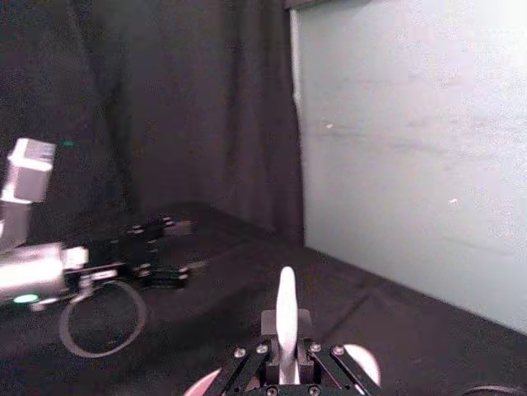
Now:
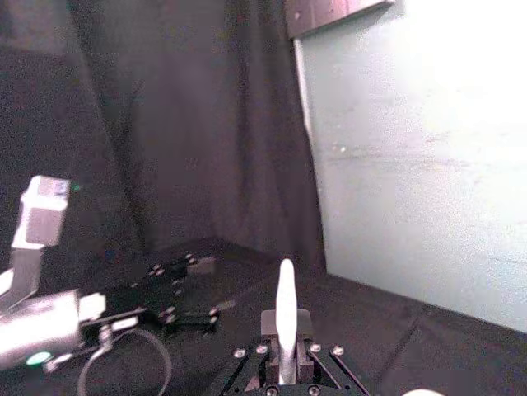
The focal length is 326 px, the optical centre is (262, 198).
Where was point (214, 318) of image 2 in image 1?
[185, 275]
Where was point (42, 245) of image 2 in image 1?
[29, 201]
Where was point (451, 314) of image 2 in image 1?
[400, 287]
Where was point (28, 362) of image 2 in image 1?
[15, 301]
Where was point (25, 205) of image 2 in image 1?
[12, 164]
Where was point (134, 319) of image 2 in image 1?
[113, 271]
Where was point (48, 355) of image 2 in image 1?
[35, 297]
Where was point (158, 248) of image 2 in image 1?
[143, 208]
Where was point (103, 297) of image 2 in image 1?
[85, 250]
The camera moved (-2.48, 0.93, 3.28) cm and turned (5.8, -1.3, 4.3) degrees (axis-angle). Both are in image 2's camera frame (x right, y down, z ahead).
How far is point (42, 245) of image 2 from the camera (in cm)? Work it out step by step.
Same point in image 1: (29, 201)
Lens distortion: small
With the camera's turn undone = (29, 201) rotated by (-5.8, 1.3, -4.3) degrees = (40, 251)
Disparity in y = 251 - 245 = 6 px, too small to triangulate
Estimated depth ~ 25.3 cm
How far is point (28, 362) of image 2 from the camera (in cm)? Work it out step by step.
Same point in image 1: (15, 301)
Lens distortion: small
With the camera's turn undone = (15, 301) rotated by (-5.8, 1.3, -4.3) degrees = (26, 355)
Disparity in y = 355 - 362 = -7 px, too small to triangulate
Estimated depth ~ 29.5 cm
